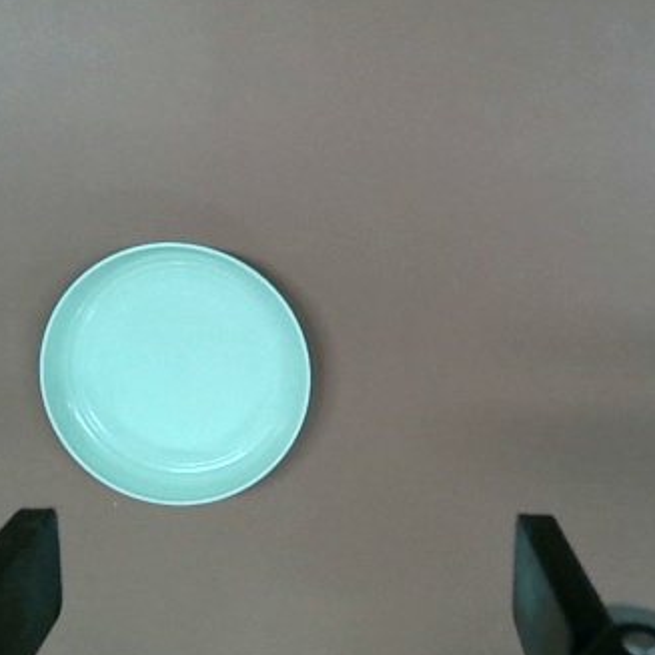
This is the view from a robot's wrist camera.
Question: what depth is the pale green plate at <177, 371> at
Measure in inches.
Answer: 23.1 inches

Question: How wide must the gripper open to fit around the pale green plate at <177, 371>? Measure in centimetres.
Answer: 19.9 centimetres

